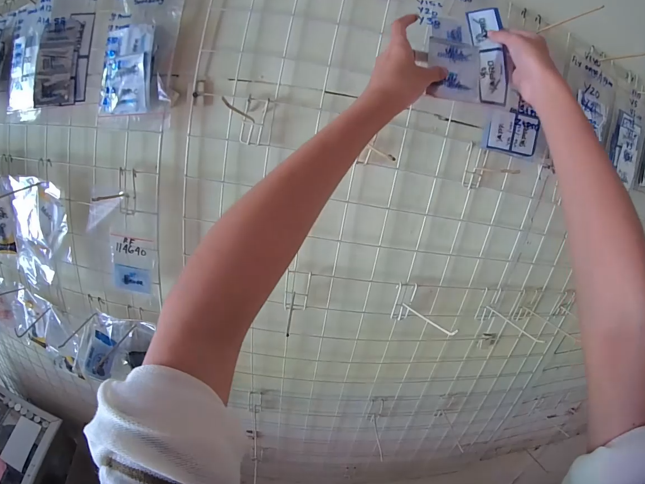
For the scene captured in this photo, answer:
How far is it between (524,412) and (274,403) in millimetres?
661

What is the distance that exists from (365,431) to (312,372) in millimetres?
240

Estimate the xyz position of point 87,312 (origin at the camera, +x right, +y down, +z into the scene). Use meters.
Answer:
(-0.441, 0.136, 0.517)

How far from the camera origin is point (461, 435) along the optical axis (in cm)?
74.7

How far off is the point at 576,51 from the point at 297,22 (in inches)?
17.05

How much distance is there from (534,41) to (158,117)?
46.3cm

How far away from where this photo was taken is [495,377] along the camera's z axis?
66.2 cm

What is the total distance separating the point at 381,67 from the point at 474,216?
0.998 feet

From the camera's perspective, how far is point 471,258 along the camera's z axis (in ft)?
1.718

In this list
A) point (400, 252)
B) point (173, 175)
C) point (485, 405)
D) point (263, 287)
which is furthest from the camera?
point (485, 405)

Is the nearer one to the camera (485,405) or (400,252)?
(400,252)

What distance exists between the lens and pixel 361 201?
48.2 centimetres

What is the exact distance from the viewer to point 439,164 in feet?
1.489

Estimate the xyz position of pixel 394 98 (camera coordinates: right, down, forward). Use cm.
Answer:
(6.0, -12.3, 27.0)

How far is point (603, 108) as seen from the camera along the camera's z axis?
393 millimetres

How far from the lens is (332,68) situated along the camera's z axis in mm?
401

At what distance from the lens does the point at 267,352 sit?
57.3 centimetres

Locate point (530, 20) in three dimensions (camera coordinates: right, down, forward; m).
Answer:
(0.297, -0.326, 0.354)

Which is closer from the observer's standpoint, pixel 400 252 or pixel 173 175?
pixel 173 175

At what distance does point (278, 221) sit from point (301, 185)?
1.16 inches

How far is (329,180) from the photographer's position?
0.255 meters

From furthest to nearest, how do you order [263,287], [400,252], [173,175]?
[400,252], [173,175], [263,287]
